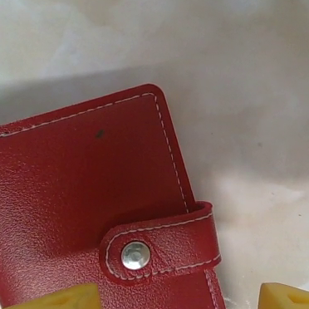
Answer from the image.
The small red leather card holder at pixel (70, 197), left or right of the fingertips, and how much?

Left 3.5 cm.

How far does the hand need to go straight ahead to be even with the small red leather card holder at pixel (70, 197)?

2.3 cm.

